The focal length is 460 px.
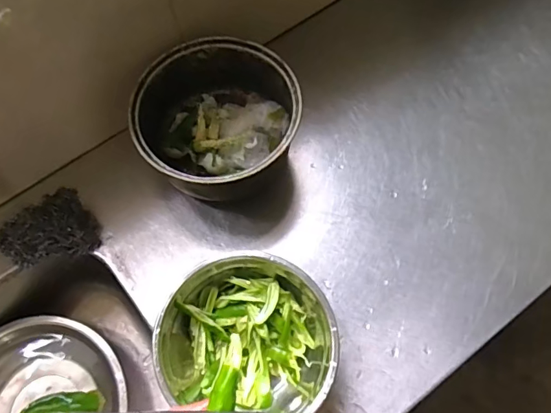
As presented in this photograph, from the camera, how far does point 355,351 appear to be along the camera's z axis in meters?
0.558

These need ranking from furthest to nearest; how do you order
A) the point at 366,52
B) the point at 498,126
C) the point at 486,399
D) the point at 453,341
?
the point at 486,399 > the point at 366,52 > the point at 498,126 > the point at 453,341

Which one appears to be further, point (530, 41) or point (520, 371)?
point (520, 371)

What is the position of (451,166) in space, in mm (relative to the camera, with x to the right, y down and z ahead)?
(245, -57, 662)

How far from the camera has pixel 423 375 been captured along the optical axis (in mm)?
553

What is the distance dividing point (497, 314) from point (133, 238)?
18.61 inches

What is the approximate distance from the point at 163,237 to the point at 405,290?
32.1 centimetres

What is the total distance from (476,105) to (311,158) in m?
0.262

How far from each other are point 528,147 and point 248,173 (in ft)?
1.363

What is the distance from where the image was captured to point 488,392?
47.32 inches

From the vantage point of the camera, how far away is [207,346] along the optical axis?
53.3 centimetres

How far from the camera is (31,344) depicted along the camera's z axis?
0.668 metres

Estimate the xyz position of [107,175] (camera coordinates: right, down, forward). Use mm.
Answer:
(-244, -46, 647)

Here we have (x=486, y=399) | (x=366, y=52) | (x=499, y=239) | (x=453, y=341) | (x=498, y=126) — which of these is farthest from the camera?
(x=486, y=399)

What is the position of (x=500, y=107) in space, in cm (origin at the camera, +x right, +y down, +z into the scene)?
(32.9, -14.7, 70.4)

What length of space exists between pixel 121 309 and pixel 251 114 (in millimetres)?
377

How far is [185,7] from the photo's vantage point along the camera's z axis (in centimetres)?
60.9

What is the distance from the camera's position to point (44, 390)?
670 mm

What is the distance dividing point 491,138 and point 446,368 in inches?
13.11

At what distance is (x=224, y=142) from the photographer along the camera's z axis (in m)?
0.632

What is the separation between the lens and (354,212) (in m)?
0.629

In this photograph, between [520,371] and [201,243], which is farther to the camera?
[520,371]

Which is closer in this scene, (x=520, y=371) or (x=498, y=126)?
(x=498, y=126)
